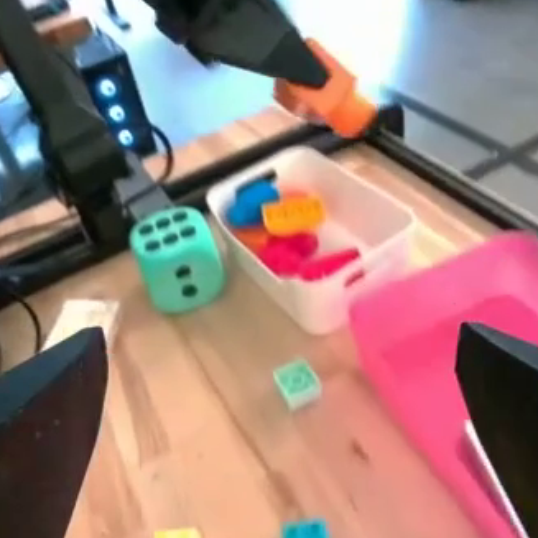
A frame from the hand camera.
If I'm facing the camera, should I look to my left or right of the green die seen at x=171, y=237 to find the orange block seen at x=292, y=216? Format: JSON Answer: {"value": "left"}
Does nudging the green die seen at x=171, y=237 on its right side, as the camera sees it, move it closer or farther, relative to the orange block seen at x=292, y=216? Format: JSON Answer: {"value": "farther"}
